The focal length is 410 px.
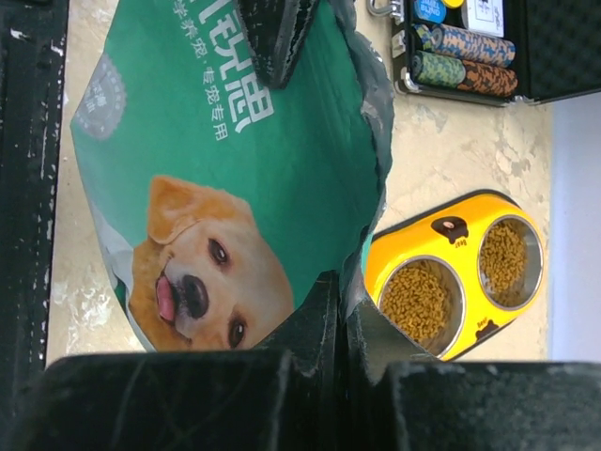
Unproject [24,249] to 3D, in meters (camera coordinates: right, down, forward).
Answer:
(-0.249, 0.022, 0.396)

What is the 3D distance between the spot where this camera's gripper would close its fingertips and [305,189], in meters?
0.043

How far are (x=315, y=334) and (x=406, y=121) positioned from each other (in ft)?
1.692

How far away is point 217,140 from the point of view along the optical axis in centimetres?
16.3

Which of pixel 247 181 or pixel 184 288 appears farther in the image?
pixel 184 288

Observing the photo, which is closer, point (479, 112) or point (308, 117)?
point (308, 117)

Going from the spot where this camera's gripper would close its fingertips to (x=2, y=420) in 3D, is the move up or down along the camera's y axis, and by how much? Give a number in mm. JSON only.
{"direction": "down", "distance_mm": 143}

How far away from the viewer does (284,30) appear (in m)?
0.118

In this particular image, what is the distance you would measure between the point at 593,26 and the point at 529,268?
35.3 centimetres

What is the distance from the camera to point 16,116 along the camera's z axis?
0.396 m

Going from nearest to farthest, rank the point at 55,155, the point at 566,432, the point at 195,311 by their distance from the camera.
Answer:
the point at 566,432, the point at 195,311, the point at 55,155

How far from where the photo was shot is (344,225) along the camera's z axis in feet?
0.420

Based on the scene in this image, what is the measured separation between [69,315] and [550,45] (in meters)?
0.701

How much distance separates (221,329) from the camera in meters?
0.185

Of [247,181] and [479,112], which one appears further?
[479,112]

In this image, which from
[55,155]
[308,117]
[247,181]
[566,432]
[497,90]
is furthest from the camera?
[497,90]

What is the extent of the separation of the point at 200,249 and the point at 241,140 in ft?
0.179

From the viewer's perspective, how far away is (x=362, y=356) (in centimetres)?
7.4

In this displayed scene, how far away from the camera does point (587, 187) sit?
62.3 centimetres

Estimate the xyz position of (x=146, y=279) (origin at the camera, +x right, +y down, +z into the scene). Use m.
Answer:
(-0.078, 0.028, 0.217)

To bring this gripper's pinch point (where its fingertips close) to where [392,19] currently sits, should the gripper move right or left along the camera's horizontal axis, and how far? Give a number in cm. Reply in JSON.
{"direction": "right", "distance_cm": 11.0}

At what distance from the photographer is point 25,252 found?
0.396 m

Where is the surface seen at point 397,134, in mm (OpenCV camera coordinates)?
(133, -124, 548)

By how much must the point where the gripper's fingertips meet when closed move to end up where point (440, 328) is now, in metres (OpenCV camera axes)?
(0.176, 0.111, 0.387)

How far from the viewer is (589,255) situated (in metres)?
0.614

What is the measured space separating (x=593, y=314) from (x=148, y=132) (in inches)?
27.61

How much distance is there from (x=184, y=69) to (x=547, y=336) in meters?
0.713
